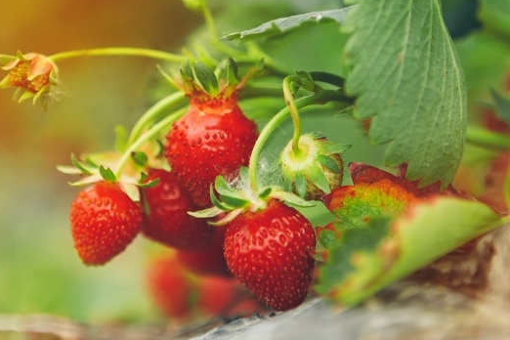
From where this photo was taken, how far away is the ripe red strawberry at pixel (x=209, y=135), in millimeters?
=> 347
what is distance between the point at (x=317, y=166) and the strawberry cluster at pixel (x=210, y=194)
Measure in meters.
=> 0.033
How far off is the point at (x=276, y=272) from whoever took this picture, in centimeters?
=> 32.8
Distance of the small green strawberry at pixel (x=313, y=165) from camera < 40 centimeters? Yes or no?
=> yes
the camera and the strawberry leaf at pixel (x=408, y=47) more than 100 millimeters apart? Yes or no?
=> yes
